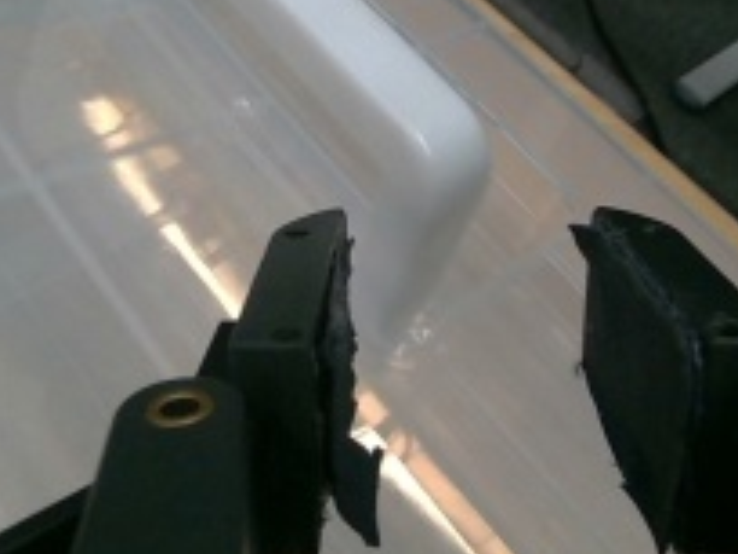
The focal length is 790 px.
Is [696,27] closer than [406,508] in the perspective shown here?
No

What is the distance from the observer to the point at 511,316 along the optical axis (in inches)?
14.76

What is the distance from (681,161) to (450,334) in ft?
3.635

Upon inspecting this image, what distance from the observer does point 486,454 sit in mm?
342

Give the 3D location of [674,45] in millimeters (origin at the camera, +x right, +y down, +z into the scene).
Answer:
(588, -444, 1455)

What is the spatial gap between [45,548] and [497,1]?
59.30 inches

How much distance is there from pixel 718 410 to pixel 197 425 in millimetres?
48

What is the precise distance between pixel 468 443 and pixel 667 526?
26.8 centimetres

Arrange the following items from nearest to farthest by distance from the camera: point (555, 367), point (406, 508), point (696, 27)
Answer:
point (406, 508) < point (555, 367) < point (696, 27)

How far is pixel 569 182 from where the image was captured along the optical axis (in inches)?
16.36

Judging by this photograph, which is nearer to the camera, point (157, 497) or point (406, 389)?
point (157, 497)

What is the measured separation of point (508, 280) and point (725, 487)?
310mm

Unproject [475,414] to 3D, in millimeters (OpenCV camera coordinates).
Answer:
(48, 60, 350)

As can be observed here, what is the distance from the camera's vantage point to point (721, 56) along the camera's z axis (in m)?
1.416

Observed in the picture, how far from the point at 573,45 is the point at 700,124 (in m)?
0.270

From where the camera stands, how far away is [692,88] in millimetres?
1364

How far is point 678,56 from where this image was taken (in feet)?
4.729

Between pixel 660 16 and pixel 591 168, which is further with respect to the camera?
pixel 660 16

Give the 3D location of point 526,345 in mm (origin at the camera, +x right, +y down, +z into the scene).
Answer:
(74, 32, 369)

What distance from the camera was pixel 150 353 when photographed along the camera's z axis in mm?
331

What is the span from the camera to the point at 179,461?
6.4 cm

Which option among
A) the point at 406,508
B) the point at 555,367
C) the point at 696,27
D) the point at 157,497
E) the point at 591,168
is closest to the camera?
the point at 157,497

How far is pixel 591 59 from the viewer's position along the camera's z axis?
1404 millimetres
